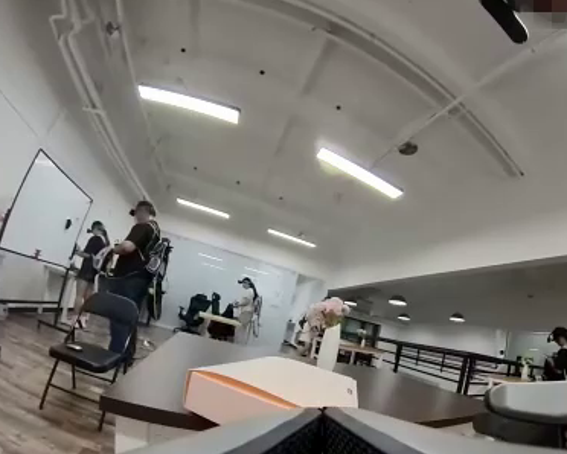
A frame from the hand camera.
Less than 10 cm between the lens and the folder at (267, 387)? Nope
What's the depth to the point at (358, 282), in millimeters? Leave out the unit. 5196
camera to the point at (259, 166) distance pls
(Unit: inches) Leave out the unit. 191.5
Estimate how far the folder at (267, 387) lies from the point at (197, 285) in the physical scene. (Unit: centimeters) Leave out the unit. 584.0
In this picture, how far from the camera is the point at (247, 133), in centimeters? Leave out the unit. 408.8
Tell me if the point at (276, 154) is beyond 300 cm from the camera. Yep
